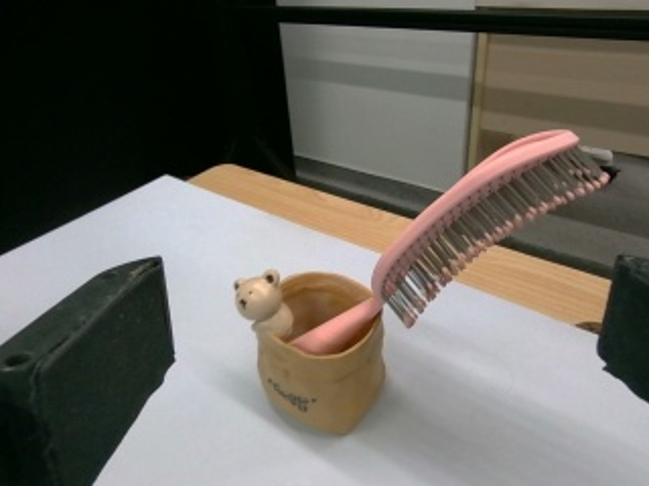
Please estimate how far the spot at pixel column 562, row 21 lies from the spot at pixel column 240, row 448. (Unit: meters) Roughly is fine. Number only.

0.95

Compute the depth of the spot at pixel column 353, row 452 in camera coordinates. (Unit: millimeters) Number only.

267

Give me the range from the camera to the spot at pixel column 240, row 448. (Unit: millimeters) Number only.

278

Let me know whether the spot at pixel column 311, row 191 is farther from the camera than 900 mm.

no

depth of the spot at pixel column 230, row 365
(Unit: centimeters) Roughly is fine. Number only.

33

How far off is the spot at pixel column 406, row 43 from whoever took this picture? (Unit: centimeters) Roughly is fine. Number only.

134

